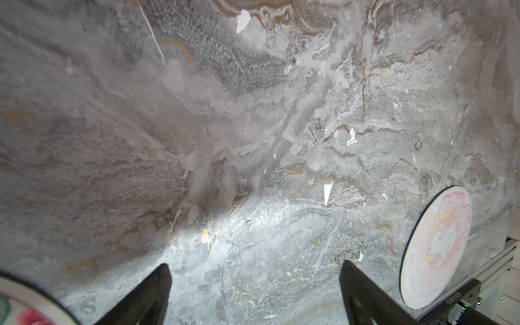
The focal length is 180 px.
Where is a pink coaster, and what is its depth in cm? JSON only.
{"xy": [436, 246], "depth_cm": 25.5}
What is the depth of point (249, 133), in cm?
11.8
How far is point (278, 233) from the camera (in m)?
0.142
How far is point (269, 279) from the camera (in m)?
0.146
